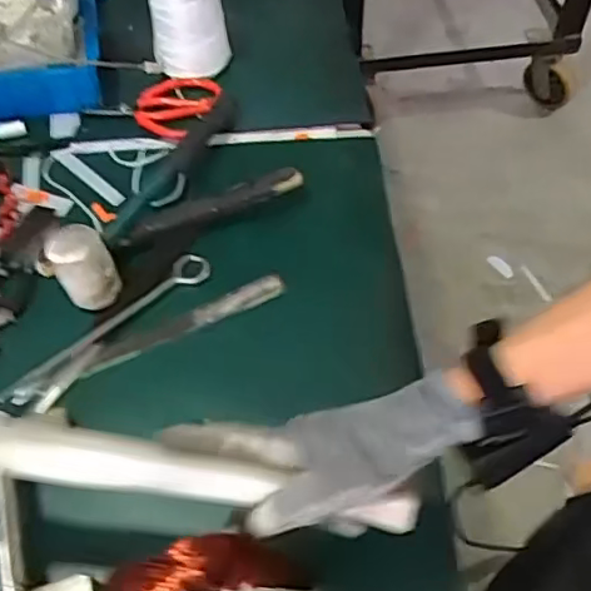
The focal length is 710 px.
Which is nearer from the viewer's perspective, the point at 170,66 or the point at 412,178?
the point at 170,66

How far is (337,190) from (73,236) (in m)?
0.263

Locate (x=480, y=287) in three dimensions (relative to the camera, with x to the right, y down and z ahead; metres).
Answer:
(0.397, -0.018, 1.522)

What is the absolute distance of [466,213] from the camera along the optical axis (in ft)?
5.453

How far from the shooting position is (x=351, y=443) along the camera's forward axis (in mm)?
411

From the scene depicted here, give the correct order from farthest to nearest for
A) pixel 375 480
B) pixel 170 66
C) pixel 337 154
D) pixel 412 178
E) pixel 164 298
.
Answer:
pixel 412 178 > pixel 170 66 > pixel 337 154 > pixel 164 298 > pixel 375 480

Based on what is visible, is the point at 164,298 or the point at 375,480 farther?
the point at 164,298

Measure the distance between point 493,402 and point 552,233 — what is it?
1386 millimetres

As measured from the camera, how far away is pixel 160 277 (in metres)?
0.681

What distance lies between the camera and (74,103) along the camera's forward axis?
785 millimetres

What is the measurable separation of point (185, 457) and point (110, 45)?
1.961ft

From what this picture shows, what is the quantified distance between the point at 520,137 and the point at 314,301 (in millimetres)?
1257

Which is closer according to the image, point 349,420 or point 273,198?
point 349,420

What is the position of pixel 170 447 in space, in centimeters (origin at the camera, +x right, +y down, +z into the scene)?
(-7.4, 9.1, 42.6)

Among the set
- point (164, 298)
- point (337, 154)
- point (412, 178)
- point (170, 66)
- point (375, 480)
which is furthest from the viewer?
point (412, 178)

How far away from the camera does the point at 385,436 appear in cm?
40.6

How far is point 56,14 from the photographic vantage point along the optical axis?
2.387 feet

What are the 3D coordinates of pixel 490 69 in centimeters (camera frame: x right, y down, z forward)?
(50.2, -58.3, 182.7)

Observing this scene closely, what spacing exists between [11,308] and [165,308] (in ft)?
0.465

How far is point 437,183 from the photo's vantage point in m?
1.667

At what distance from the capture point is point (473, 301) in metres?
1.522

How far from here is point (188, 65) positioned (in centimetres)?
81.6

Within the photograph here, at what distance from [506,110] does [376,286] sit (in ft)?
4.080
